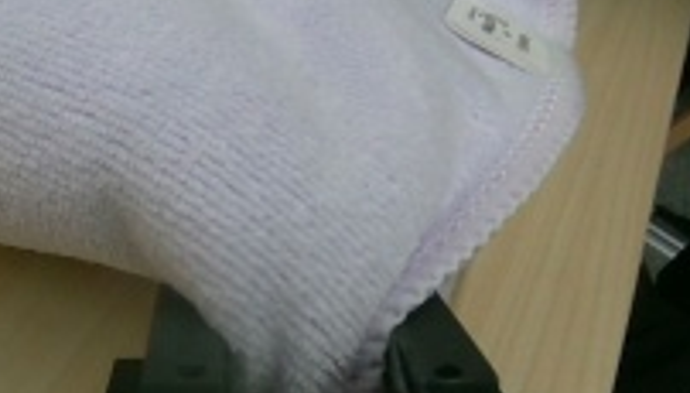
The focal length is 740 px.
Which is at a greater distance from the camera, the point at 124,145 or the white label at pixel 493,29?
The white label at pixel 493,29, by depth.
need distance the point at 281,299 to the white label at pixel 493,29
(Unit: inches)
About 5.1 in.
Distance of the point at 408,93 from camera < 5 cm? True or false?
false
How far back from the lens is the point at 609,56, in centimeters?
Roughly 27.7 cm from the viewpoint.
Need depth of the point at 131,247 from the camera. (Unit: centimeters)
9.2 cm.
